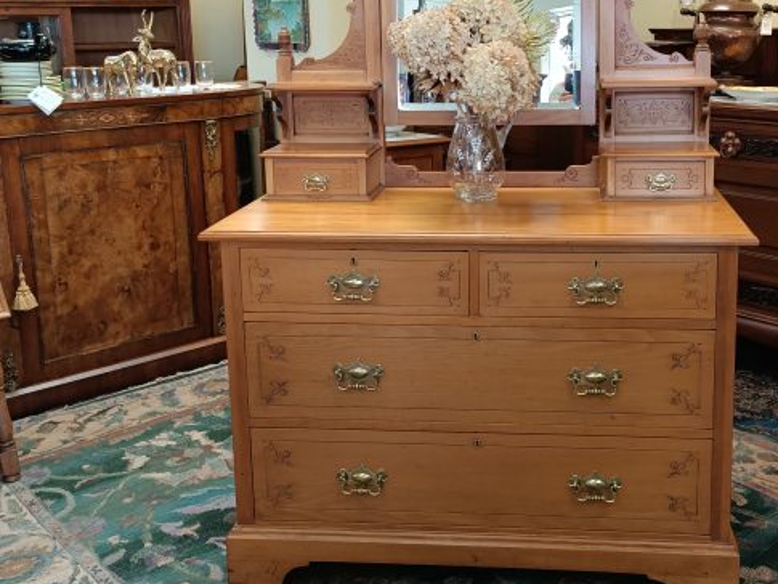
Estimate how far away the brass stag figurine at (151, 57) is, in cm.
410.9
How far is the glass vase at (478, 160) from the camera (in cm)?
257.2
